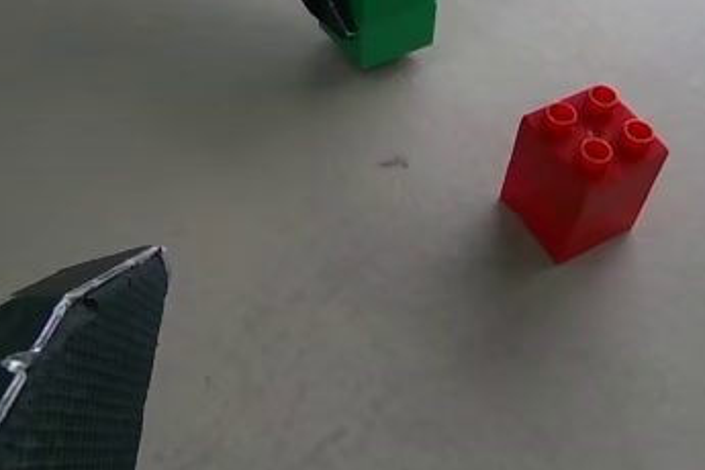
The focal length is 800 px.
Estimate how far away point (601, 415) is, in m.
0.209
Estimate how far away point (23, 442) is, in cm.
6.5
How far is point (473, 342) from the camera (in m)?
0.221
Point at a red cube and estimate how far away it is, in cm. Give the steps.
Location: (585, 160)
Edges: (523, 218), (638, 119)
Size in the image = √((638 - 523)² + (218 - 119)²) = 152 px
True size ≈ 4.5 cm
Distance = focal length × true size / size in the image = 800 × 4.5 / 152 = 23.7 cm
